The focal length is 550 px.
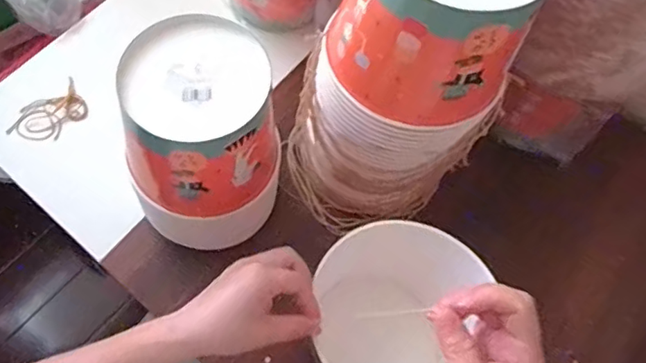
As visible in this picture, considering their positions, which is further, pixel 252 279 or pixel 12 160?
pixel 12 160

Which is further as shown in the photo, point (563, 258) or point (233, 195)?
point (563, 258)

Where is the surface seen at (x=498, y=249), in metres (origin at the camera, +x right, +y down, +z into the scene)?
(0.206, 0.080, 0.721)

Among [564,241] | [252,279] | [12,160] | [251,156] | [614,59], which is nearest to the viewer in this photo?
[252,279]

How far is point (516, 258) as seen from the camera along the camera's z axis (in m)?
0.71

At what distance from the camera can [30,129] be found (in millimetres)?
636

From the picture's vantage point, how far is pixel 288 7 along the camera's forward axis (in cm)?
72.2

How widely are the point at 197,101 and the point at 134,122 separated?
5.5cm

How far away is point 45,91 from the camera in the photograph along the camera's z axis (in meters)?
0.65

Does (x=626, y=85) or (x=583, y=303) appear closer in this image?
(x=626, y=85)

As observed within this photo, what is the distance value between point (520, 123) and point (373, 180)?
0.21 metres

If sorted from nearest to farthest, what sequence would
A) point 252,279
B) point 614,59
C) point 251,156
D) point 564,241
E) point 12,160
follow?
1. point 252,279
2. point 251,156
3. point 614,59
4. point 12,160
5. point 564,241

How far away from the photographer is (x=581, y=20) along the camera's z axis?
0.53m

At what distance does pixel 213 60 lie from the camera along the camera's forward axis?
1.515 ft

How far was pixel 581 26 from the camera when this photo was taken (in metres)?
0.54

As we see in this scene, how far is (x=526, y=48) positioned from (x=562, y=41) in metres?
0.03

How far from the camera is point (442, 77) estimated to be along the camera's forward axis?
442 mm

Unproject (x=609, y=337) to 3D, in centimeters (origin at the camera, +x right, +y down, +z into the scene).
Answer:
(29.3, 16.0, 65.1)

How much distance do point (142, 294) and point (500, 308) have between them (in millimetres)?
396

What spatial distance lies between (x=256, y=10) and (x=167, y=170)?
0.36 meters

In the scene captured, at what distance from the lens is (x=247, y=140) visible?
0.45 m

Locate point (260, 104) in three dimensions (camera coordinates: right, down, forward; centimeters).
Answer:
(-5.2, -6.3, 44.2)

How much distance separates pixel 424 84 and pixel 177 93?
201mm
